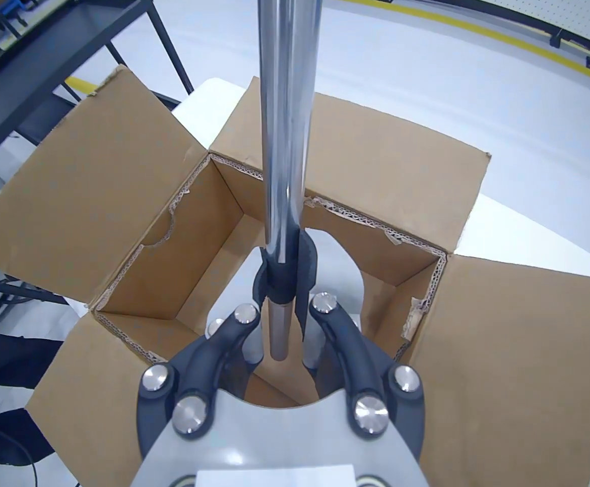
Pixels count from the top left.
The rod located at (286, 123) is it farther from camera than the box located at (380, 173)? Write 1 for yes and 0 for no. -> 0
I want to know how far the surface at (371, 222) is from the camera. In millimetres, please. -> 252 millimetres
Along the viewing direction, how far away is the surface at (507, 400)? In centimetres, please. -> 16 centimetres
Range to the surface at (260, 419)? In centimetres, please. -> 6 centimetres
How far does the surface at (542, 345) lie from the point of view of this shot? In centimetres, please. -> 17 centimetres
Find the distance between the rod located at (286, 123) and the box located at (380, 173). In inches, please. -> 8 inches
